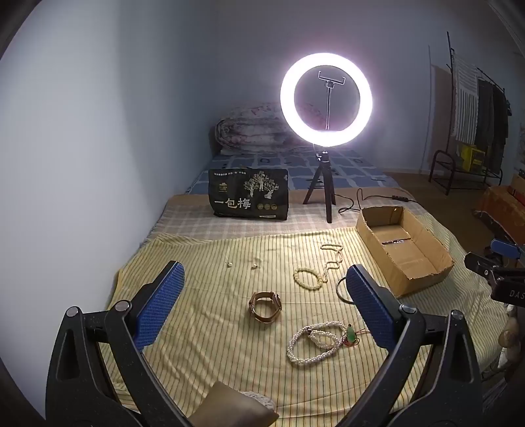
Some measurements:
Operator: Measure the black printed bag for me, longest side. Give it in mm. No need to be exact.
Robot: 235 millimeters
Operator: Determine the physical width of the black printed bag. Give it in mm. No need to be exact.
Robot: 143 millimeters
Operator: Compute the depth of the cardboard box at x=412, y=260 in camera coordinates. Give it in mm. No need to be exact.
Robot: 385 millimeters
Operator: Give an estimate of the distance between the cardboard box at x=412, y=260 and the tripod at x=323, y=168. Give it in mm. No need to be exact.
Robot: 354 millimeters
